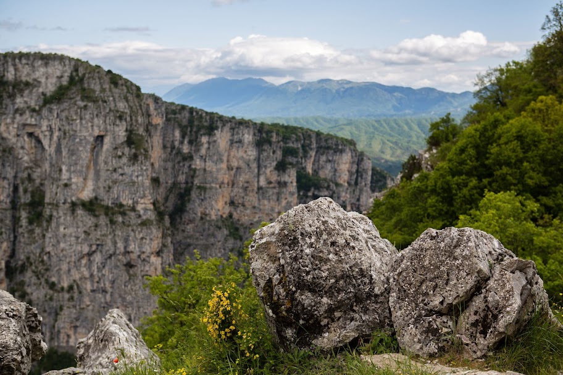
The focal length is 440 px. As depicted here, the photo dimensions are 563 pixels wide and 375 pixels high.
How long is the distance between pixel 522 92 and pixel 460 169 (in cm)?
1816

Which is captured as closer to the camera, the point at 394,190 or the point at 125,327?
the point at 125,327

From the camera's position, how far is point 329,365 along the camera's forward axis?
6.77 metres

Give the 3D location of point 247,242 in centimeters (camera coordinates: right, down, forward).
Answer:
(-134, 218, 1756)

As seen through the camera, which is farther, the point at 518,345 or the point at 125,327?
the point at 125,327

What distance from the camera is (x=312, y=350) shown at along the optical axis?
720cm

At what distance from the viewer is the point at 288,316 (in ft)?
23.6

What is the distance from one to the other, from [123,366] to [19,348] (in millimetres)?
1839

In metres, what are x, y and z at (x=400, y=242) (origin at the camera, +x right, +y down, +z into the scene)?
(7.02, 3.21, 25.91)

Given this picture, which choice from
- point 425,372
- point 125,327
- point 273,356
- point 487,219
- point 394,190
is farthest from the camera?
point 394,190

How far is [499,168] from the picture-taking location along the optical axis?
24734mm

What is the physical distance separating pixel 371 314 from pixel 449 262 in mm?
1535

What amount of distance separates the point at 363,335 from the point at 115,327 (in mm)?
7048

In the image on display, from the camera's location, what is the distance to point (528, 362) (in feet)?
20.7

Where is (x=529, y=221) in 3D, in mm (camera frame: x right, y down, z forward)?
(11127, 1538, 19797)

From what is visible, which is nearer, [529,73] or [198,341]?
[198,341]

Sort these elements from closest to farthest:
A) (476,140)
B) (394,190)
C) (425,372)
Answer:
(425,372)
(476,140)
(394,190)

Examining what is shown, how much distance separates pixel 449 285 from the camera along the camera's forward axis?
6.83 meters

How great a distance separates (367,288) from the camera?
24.6 feet

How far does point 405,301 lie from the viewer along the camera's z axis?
23.4ft

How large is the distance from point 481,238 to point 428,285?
1226mm

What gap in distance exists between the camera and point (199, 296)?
53.9 ft

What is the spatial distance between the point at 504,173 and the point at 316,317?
20555mm
